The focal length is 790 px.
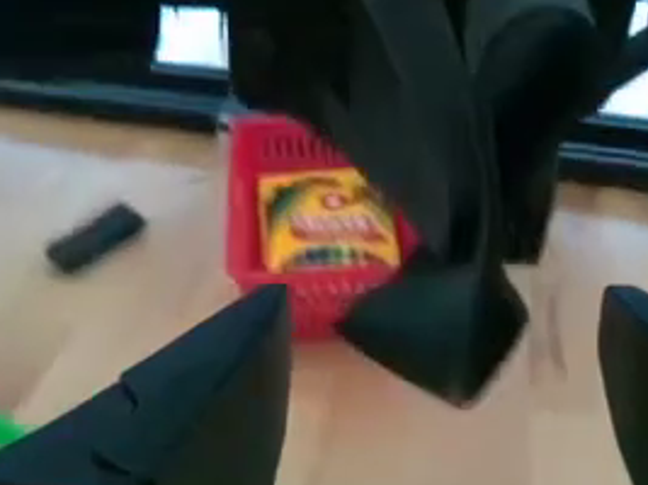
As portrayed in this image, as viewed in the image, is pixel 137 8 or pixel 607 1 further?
pixel 137 8

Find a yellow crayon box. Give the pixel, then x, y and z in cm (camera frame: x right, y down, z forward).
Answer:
(314, 221), at (-0.5, -1.3, 45.7)

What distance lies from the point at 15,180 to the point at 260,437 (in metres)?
0.490

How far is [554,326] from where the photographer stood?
426 mm

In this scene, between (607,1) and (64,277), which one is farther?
(64,277)

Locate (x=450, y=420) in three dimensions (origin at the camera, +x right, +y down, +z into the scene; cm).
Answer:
(6.1, 8.4, 37.7)

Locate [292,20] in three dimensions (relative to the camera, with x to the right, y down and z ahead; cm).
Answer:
(-0.6, -4.0, 14.0)

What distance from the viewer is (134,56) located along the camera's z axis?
169mm

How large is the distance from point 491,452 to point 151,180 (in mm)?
293

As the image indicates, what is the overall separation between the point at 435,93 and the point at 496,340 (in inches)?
1.20

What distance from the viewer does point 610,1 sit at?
136 mm

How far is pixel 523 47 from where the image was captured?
0.268ft

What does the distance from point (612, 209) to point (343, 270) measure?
0.230 meters

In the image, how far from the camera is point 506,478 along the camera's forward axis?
35.1 centimetres

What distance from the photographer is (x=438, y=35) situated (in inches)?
3.98

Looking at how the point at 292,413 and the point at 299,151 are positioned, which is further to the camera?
the point at 299,151

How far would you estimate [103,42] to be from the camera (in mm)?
167

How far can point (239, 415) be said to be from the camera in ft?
0.265
